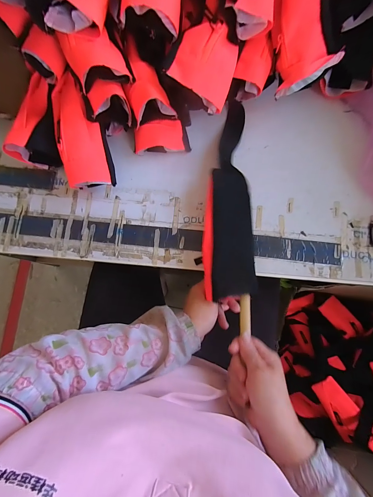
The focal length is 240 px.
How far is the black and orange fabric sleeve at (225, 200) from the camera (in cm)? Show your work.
Endpoints: (229, 103), (242, 295)
Actual size ≈ 34.0 cm
Size in pixels = √((242 − 229)² + (295 − 103)²) = 192 px
Depth = focal length × actual size ÷ size in pixels = 240 × 34.0 ÷ 192 = 42.5 cm
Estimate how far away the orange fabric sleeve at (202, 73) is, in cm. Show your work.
Endpoints: (224, 23), (192, 92)
Actual size ≈ 12.2 cm
Size in pixels = √((224 − 192)² + (92 − 23)²) = 76 px
Depth = focal length × actual size ÷ size in pixels = 240 × 12.2 ÷ 76 = 38.5 cm
